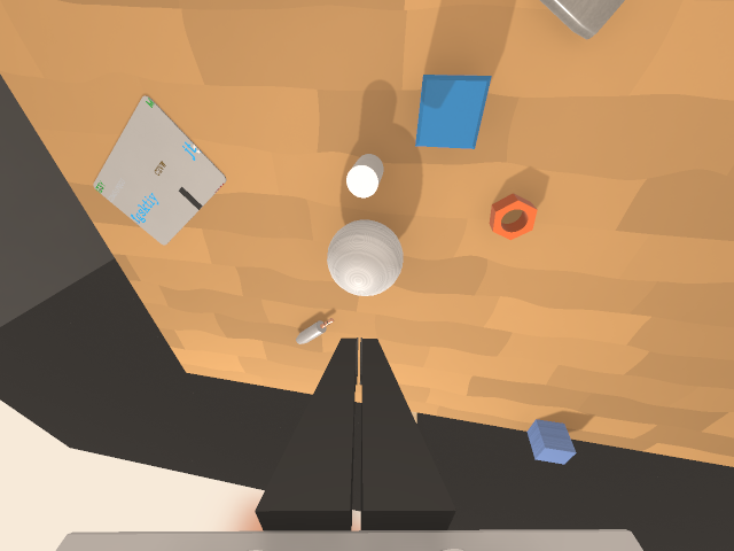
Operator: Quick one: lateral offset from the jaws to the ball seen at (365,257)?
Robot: Measured left/right from the fingertips, the ball seen at (365,257) sits 0.3 centimeters to the right.
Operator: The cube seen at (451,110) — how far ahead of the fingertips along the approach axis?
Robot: Looking down the gripper's axis, the fingertips are behind the cube seen at (451,110) by 4.2 centimeters.
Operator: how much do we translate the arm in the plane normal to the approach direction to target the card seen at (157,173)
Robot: To line the gripper up with the card seen at (157,173), it should move 12.5 centimeters to the left and 4.7 centimeters up.
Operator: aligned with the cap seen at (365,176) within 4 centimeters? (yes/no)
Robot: no
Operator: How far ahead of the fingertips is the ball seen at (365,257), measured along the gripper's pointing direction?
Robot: Counting only the direction the gripper points, the ball seen at (365,257) is ahead of the jaw tips by 3.9 centimeters.
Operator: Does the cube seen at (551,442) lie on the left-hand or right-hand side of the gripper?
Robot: With the gripper as reference, the cube seen at (551,442) sits to the right.
